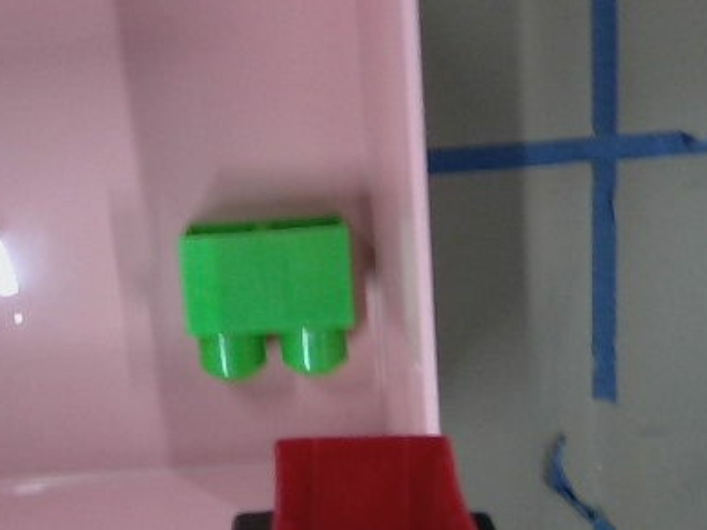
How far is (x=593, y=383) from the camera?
360mm

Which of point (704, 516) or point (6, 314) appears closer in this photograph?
point (6, 314)

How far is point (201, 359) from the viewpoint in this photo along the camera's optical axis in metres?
0.323

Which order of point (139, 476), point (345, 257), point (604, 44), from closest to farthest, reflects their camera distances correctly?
point (345, 257) < point (604, 44) < point (139, 476)

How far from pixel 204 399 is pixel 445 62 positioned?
0.168m

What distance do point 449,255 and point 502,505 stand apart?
0.112 metres

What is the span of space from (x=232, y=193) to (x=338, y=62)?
0.066m

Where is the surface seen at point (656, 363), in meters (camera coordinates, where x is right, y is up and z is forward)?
(0.125, -0.041, 0.359)

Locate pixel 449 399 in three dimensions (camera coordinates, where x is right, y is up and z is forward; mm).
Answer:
(40, -56, 358)

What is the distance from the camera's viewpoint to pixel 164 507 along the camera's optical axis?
0.330m

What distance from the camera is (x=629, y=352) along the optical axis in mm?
358

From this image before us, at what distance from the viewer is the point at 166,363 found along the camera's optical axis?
0.348 m

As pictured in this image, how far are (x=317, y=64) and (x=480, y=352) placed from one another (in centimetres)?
13.4

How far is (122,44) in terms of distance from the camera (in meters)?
0.321

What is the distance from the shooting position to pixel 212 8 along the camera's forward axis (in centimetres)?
32.0

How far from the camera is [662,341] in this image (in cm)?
35.8

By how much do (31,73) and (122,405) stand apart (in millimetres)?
139

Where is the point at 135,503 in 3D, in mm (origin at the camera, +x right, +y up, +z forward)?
(-87, -95, 334)

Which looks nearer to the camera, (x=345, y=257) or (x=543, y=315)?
(x=345, y=257)

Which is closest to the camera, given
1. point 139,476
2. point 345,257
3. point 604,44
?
point 345,257

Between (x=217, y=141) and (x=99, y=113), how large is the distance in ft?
0.155

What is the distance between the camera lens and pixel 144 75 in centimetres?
32.4

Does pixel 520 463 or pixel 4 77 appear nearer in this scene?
pixel 4 77
